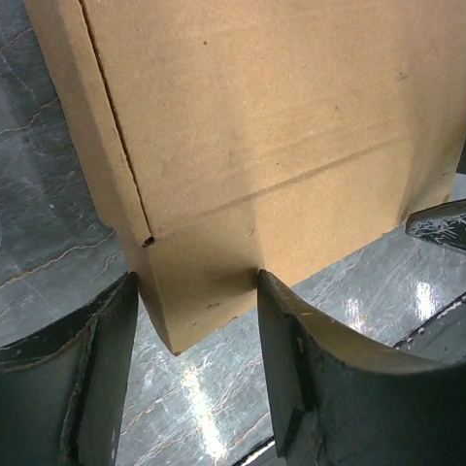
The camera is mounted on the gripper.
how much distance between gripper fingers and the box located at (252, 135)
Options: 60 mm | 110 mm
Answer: 60 mm
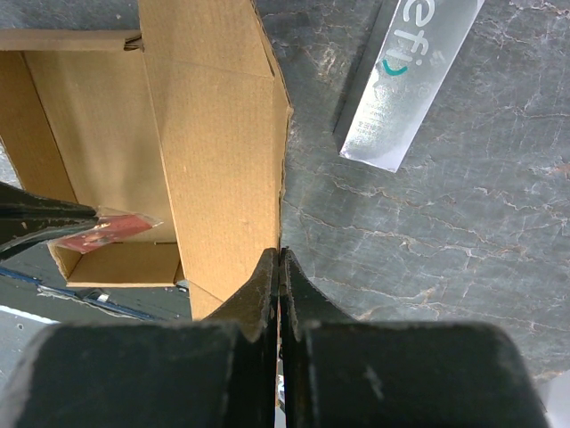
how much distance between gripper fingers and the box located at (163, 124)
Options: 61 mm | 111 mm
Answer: 111 mm
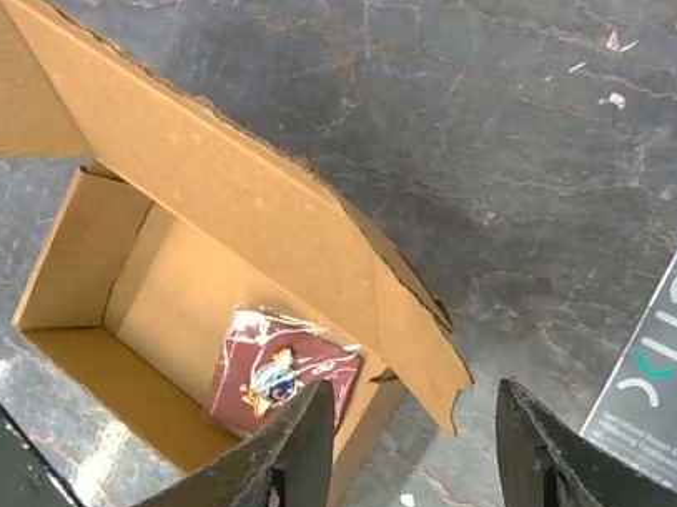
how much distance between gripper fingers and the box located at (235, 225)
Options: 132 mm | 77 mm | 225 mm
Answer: 132 mm
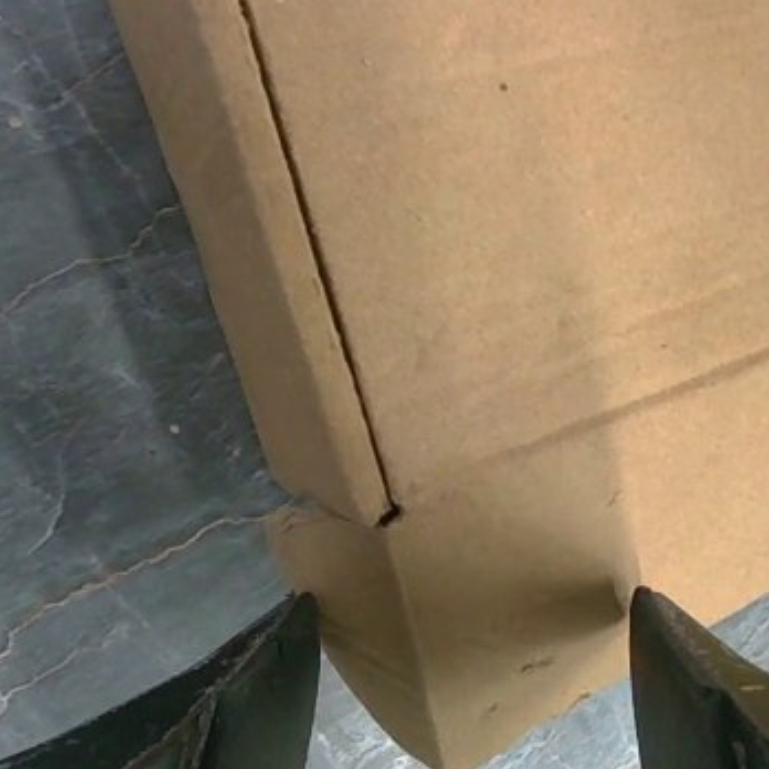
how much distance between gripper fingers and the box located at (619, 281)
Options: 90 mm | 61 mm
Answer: 61 mm
